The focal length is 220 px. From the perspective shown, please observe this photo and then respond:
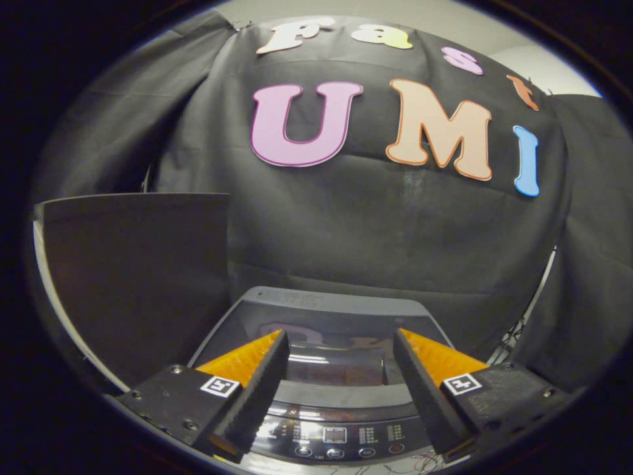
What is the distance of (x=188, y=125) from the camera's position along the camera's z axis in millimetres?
441

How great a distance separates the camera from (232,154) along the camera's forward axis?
0.460 metres

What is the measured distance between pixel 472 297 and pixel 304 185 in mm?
573

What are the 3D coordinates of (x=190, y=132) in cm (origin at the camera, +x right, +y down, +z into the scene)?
(-35.9, -32.8, 44.8)

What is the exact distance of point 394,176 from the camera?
43.9 centimetres

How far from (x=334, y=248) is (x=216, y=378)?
428mm

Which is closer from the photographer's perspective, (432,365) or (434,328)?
(432,365)

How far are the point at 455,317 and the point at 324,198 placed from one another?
0.534m

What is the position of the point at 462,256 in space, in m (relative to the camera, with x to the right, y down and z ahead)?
(0.369, 0.054, 0.458)

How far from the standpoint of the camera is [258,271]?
52.0cm

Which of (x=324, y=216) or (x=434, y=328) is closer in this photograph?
(x=434, y=328)

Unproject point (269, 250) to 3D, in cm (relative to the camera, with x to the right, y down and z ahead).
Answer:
(-11.2, 3.4, 50.2)

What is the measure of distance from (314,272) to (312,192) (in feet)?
0.696

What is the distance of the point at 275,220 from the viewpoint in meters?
0.483

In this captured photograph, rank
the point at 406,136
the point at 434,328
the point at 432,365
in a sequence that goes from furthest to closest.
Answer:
1. the point at 406,136
2. the point at 434,328
3. the point at 432,365

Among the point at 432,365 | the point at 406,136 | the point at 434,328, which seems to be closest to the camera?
the point at 432,365

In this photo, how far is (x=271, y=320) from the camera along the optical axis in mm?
323

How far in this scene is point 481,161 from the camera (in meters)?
0.400

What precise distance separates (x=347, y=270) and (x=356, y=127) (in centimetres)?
38.0

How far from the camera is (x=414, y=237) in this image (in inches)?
18.11

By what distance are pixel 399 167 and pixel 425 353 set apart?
1.451ft

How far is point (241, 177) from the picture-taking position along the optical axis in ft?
1.545

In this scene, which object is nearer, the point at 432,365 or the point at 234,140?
the point at 432,365
